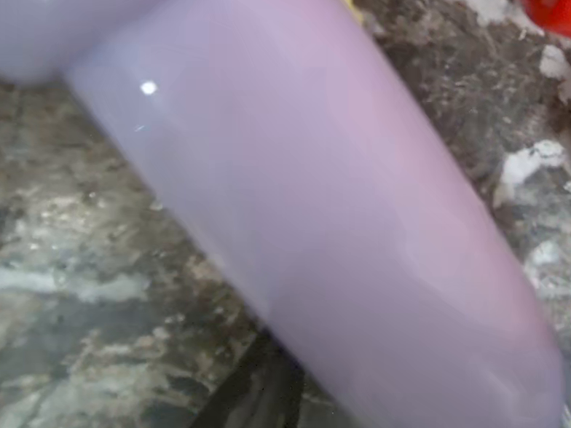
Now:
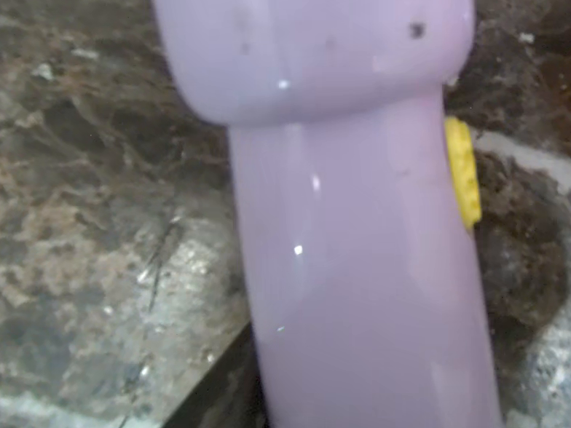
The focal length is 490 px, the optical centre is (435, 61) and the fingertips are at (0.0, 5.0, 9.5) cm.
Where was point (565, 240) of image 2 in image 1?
[485, 73]
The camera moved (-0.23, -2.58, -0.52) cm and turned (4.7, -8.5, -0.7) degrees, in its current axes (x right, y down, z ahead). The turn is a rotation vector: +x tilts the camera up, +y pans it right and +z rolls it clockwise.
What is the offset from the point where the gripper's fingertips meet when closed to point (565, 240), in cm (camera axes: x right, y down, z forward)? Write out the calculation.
Match in image 1: (485, 73)
Lens distortion: small, but non-square pixels can throw off triangulation
Estimated depth ≈ 10.7 cm
Right of the camera ≈ 2.8 cm
Down from the camera ≈ 3.7 cm
From the fingertips = (right, down, depth) - fingertips = (2.8, 3.7, 10.7) - (0.0, 5.0, 9.5) = (2.8, -1.3, 1.2) cm
Between the fingers? no
